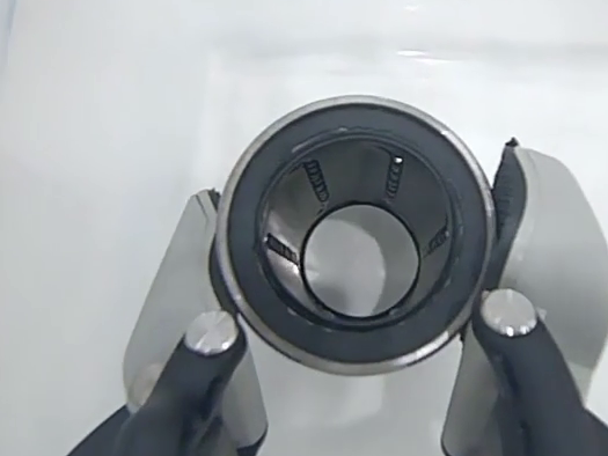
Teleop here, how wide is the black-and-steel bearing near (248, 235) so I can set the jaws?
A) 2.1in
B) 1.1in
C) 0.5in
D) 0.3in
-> A
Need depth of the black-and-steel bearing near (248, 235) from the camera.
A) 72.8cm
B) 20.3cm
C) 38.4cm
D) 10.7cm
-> D
